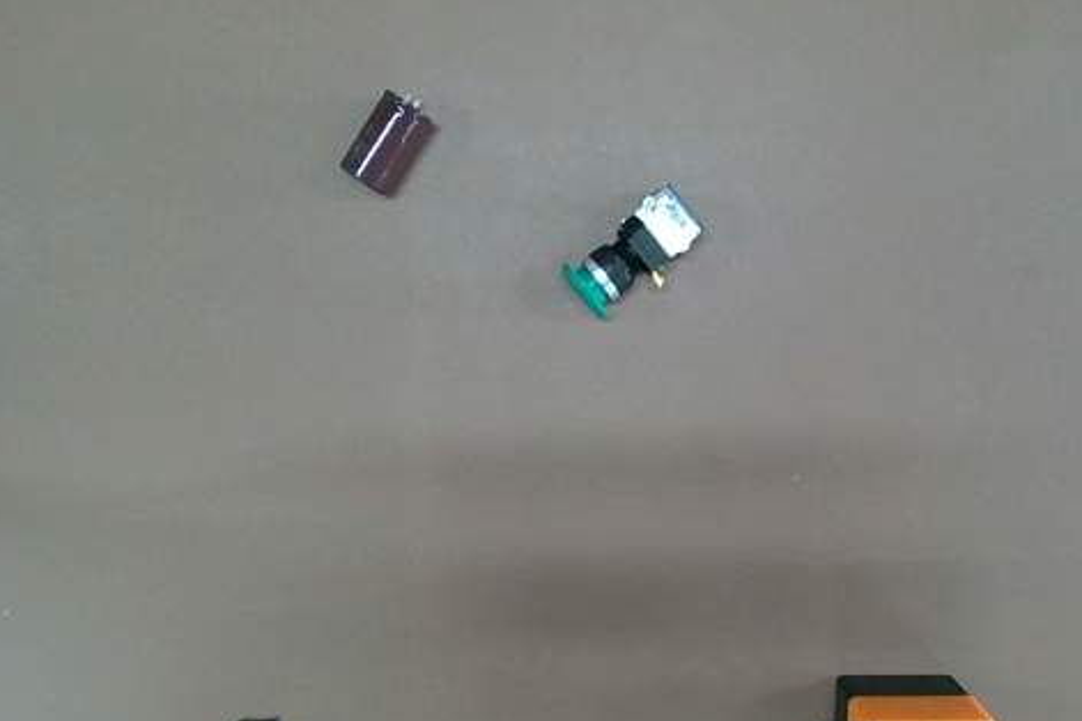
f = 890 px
Input: From where this photo was taken, how far away is the dark cylindrical capacitor at <393, 132> (meters)? Tell me briefly.
Output: Approximately 0.494 m.
Input: narrower than 0.07 m, the dark cylindrical capacitor at <393, 132>?
Output: yes
Input: How long do you think the dark cylindrical capacitor at <393, 132> is (meters)? Tell me briefly.
Output: Probably 0.054 m.
